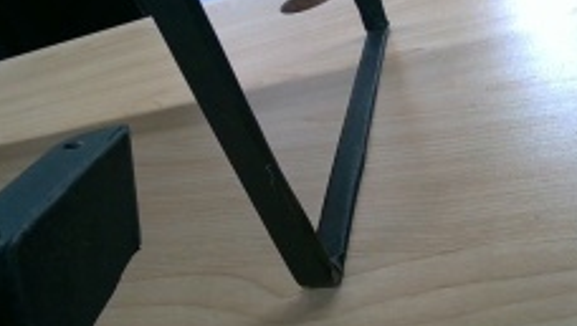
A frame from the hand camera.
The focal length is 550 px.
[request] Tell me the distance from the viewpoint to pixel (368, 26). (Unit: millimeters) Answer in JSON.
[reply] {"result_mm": 325}
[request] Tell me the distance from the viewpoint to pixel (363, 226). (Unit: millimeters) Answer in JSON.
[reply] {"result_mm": 198}
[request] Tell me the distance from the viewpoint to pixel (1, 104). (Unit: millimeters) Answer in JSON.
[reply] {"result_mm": 508}
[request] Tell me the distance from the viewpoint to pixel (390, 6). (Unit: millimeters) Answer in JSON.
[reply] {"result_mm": 355}
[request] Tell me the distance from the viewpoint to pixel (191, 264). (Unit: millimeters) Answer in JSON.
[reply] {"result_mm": 219}
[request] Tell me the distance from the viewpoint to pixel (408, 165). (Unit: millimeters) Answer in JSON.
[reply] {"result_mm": 216}
